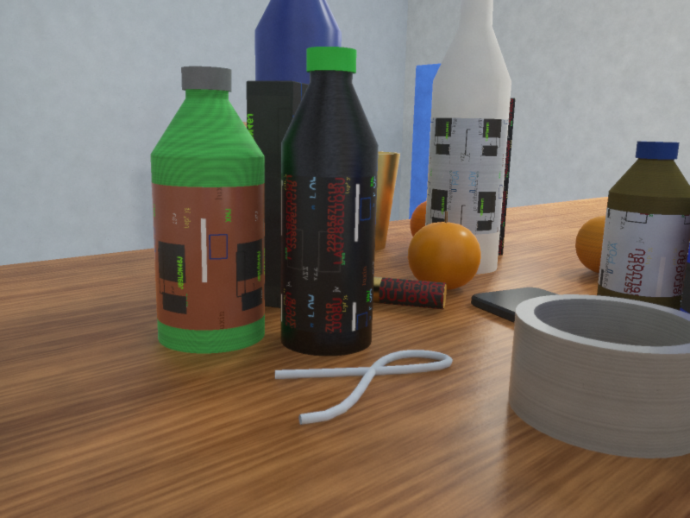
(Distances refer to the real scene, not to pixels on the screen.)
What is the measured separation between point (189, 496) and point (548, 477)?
143 mm

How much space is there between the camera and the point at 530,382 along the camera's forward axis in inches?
11.41

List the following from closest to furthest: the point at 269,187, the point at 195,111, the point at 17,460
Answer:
1. the point at 17,460
2. the point at 195,111
3. the point at 269,187

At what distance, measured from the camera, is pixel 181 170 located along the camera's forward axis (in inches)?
13.84

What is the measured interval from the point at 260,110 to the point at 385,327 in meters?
0.182

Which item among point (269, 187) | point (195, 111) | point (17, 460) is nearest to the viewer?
point (17, 460)

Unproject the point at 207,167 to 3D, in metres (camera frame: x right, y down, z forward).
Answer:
(-0.079, -0.053, 0.351)

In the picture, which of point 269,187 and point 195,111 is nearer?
point 195,111

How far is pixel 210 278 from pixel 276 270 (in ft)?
0.345

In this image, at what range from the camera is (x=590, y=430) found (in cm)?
26.9

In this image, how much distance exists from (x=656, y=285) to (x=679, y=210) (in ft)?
0.195

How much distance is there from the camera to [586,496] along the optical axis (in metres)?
0.235

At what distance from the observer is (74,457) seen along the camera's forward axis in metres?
0.254

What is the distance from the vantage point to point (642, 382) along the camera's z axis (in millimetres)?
258

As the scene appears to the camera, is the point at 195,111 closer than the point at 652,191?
Yes

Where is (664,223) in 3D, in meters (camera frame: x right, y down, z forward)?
(0.243, -0.027, 0.462)

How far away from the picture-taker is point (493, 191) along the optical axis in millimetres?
591

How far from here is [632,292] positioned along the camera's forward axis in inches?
18.85

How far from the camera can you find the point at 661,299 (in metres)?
0.474

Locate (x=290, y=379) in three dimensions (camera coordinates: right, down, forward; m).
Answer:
(-0.030, 0.067, 0.338)

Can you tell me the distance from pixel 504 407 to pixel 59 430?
0.214 meters

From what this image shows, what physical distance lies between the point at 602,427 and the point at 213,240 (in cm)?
22.9
